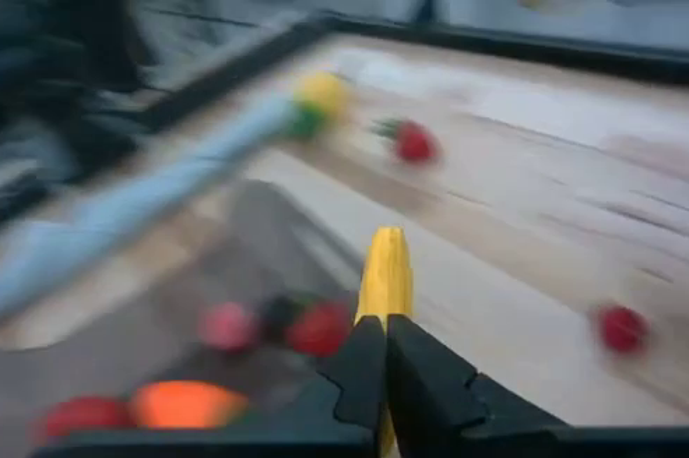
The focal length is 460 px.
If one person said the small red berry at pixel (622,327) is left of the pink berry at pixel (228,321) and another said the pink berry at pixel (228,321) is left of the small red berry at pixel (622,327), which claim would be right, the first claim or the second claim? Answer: the second claim
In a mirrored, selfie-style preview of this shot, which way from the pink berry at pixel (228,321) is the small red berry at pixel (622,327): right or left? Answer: left
